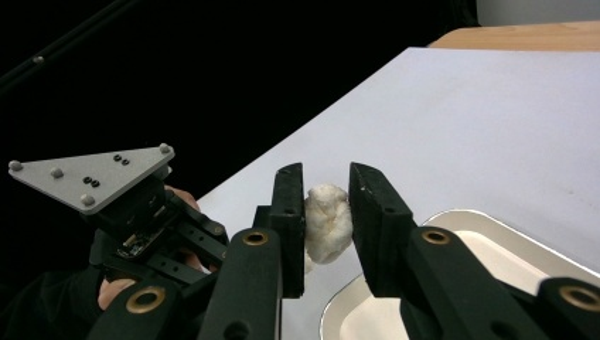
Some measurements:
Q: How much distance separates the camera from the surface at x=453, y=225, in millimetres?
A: approximately 236 millimetres
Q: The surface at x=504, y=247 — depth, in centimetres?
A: approximately 20.8 centimetres
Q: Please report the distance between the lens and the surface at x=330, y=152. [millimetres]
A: approximately 427 millimetres
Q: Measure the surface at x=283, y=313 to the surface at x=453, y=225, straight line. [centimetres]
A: approximately 15.7 centimetres
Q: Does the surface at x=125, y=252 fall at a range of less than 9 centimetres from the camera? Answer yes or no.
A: no
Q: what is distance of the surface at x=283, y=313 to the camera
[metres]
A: approximately 0.264 metres
